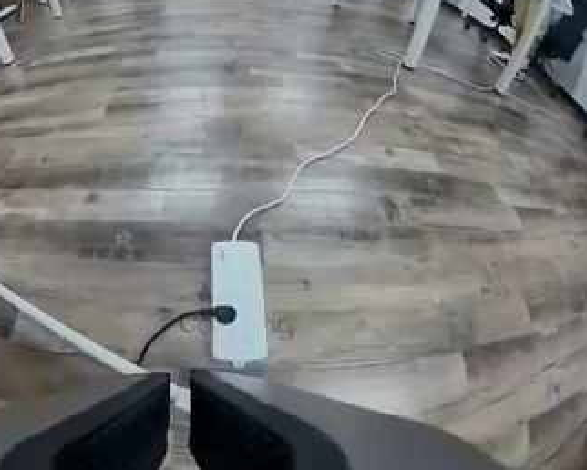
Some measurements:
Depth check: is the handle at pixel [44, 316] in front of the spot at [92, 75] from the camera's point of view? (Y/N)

Y

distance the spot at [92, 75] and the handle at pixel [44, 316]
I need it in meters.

About 1.027 meters apart.

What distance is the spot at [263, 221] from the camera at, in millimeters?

Its depth is about 621 millimeters.

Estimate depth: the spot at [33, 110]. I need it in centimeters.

Roughly 63.9 centimeters.

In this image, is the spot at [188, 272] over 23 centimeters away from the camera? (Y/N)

Y

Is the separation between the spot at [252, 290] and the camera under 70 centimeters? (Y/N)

Y

